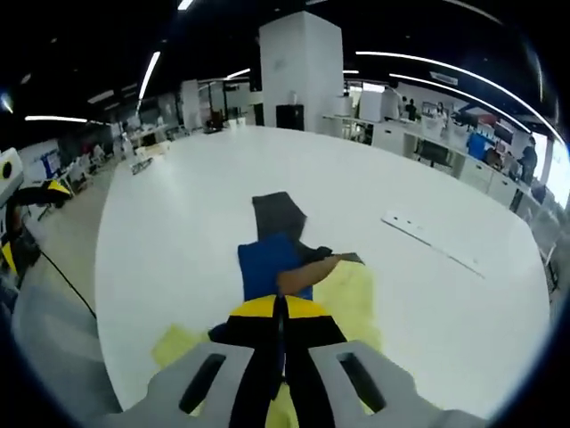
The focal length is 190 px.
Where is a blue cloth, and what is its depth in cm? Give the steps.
Pixel: (270, 256)
Opposite edges: (241, 271), (299, 259)
Span in the image = √((299 - 241)² + (271 - 259)²) = 59 px
Real span ≈ 9.2 cm
Depth = focal length × real span / span in the image = 190 × 9.2 / 59 = 29.6 cm
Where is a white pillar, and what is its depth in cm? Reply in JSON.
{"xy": [315, 53], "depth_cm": 201.6}
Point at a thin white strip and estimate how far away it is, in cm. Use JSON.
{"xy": [414, 79], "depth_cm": 407.7}
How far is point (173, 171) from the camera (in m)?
0.681
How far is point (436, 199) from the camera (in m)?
0.430
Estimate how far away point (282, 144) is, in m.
0.877
